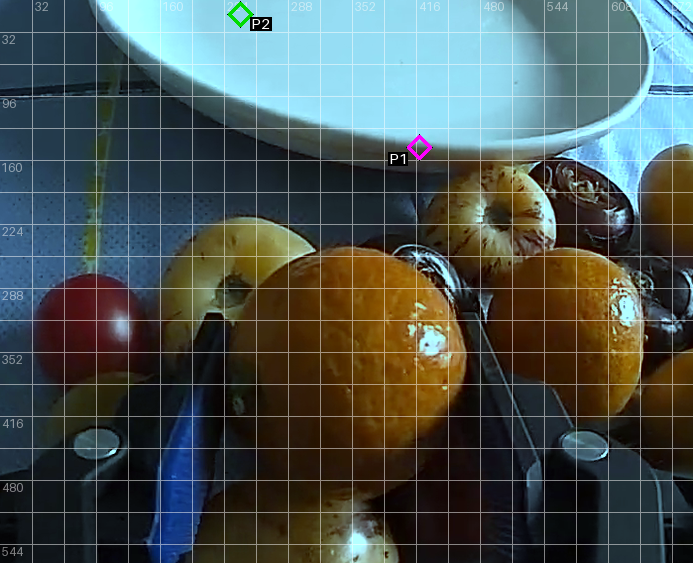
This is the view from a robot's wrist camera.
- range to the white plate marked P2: 25.1 centimeters
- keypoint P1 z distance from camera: 17.0 centimeters
